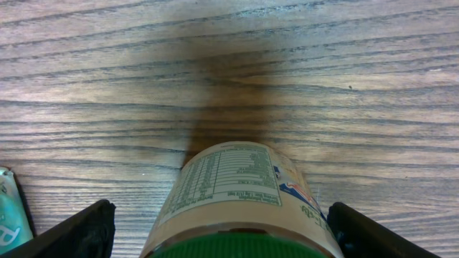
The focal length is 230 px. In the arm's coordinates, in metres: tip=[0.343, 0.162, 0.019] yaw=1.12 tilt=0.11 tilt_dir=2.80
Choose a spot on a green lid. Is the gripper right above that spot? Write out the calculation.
Green lid: pixel (228, 244)
Where the gripper would land: (228, 179)
Error right in the picture ≈ 0.000 m
Error up in the picture ≈ 0.018 m (measured parallel to the ground, though from here the point appears below the landing spot)
Picture right, in the arm's axes = (cos(yaw), sin(yaw)) = (cos(1.12), sin(1.12)) = (0.436, 0.900)
Picture up, in the arm's axes = (-sin(yaw), cos(yaw)) = (-0.900, 0.436)
Move = error right * picture right + error up * picture up = 0.000 * (0.436, 0.900) + 0.018 * (-0.900, 0.436) = (-0.016, 0.008) m
Target = tip + move = (0.343, 0.162) + (-0.016, 0.008) = (0.327, 0.170) m
Distance to move = sqrt((-0.016)^2 + 0.008^2) = 0.018 m
Lined up (within 0.02 m)? 0.018 < 0.02, so yes
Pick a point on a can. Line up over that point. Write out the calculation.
Can: pixel (241, 196)
Where the gripper would land: (228, 179)
Error right in the picture ≈ 0.004 m
Error up in the picture ≈ 0.022 m (measured parallel to the ground, though from here the point appears below the landing spot)
Picture right, in the arm's axes = (cos(yaw), sin(yaw)) = (cos(1.12), sin(1.12)) = (0.436, 0.900)
Picture up, in the arm's axes = (-sin(yaw), cos(yaw)) = (-0.900, 0.436)
Move = error right * picture right + error up * picture up = 0.004 * (0.436, 0.900) + 0.022 * (-0.900, 0.436) = (-0.018, 0.013) m
Target = tip + move = (0.343, 0.162) + (-0.018, 0.013) = (0.325, 0.175) m
Distance to move = sqrt((-0.018)^2 + 0.013^2) = 0.022 m
Already lined up (within 0.02 m)? 0.022 >= 0.02, so no
